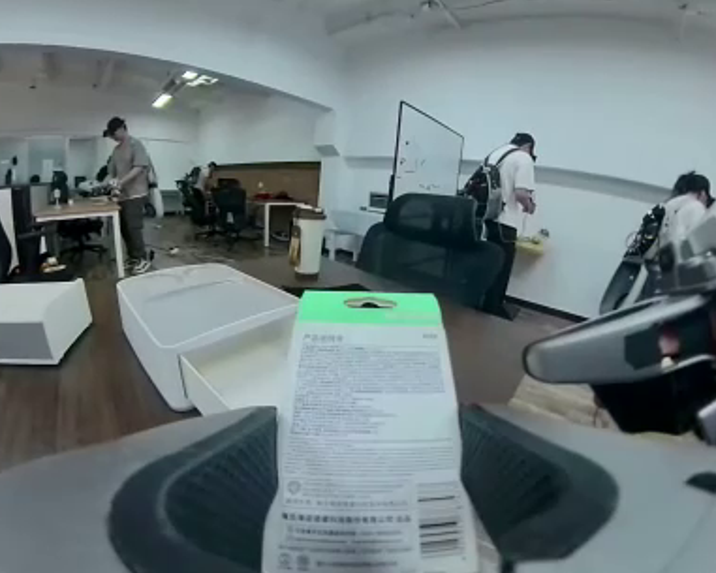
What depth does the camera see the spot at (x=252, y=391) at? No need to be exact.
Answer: 1ft.
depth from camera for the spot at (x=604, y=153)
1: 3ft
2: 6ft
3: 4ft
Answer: 2
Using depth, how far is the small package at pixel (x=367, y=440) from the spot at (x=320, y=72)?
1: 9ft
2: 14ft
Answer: 2
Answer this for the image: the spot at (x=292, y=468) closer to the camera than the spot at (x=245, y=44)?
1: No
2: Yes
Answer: 2
